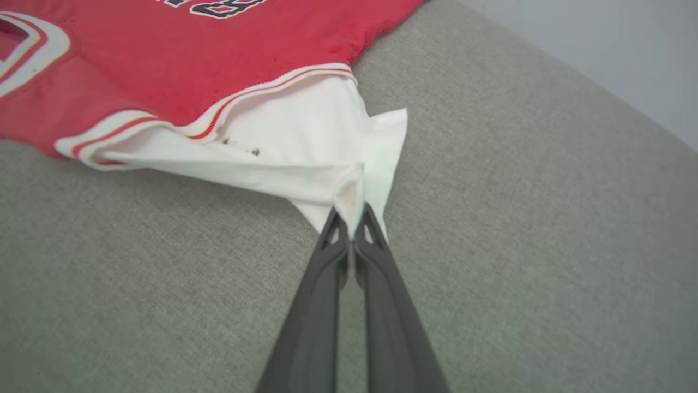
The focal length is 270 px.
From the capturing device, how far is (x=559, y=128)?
214 millimetres

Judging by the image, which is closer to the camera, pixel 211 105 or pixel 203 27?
pixel 211 105

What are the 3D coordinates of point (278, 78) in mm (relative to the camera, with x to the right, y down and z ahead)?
(-45, -76, 173)

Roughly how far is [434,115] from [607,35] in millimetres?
365

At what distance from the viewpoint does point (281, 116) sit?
0.537 ft

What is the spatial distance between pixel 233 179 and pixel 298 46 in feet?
0.375

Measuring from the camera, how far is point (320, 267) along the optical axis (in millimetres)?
74

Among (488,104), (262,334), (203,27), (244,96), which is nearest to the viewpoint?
(262,334)

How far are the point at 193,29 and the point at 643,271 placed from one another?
0.359m

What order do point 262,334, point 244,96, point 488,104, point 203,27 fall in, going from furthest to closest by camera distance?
point 488,104, point 203,27, point 244,96, point 262,334

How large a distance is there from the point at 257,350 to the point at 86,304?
0.090 meters

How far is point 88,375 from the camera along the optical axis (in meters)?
0.119

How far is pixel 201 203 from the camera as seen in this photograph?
148mm

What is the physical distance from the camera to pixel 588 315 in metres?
0.156

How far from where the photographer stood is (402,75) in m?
0.205

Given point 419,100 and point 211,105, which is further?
point 419,100

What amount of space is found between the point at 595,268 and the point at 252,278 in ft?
0.702

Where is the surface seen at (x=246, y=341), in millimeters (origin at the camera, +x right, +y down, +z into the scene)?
(-49, 72, 129)

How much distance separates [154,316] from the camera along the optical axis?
0.423ft

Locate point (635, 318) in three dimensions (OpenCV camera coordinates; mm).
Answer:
(186, 80, 161)

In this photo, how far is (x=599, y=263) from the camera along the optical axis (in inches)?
6.72

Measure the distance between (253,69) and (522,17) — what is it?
425 mm
